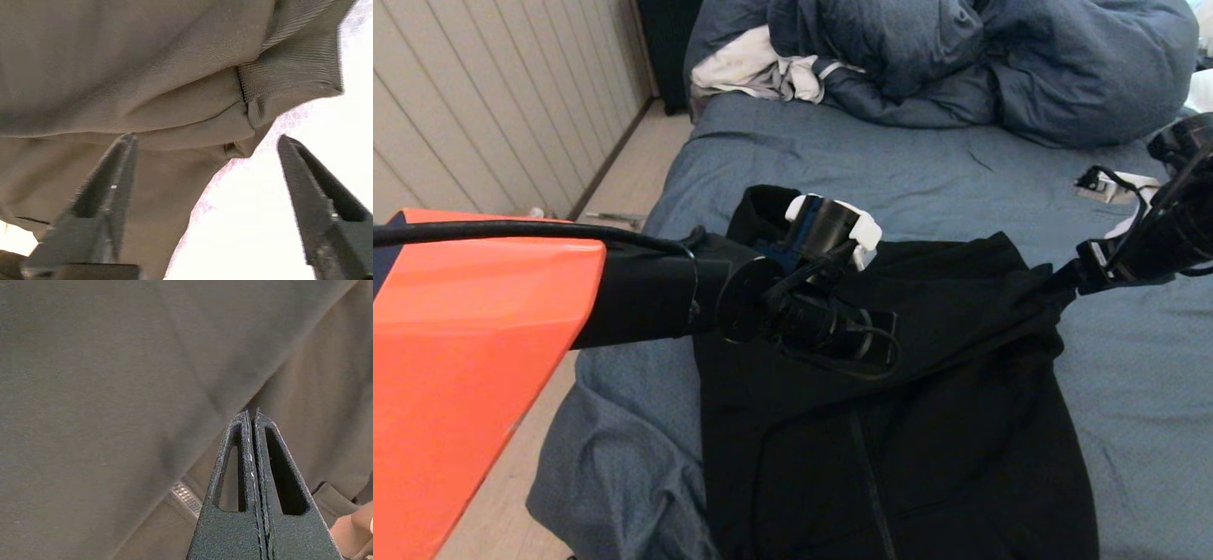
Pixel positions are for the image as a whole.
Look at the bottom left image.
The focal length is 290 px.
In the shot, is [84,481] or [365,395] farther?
[365,395]

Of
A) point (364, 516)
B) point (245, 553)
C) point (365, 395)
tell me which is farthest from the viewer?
point (364, 516)

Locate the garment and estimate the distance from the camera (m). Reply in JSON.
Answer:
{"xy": [70, 379], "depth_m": 0.173}

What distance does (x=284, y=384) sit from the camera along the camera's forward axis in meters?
0.24

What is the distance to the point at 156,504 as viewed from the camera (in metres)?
0.20

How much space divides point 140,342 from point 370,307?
25.4 centimetres

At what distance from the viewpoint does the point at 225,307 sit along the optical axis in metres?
0.20

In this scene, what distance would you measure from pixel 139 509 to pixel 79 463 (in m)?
0.05

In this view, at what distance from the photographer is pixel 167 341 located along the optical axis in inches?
7.53

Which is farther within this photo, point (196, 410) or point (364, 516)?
point (364, 516)

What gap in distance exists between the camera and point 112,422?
181 mm

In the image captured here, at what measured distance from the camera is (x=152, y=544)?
215 mm

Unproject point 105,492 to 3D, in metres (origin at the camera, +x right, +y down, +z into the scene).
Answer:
(-0.049, 0.045, 0.185)

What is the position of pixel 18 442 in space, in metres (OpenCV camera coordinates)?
(-0.087, 0.012, 0.165)

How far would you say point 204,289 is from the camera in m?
0.20

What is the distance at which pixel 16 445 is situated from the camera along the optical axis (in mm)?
165

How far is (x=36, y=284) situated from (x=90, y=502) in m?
0.12

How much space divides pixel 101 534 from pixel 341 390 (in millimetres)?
261
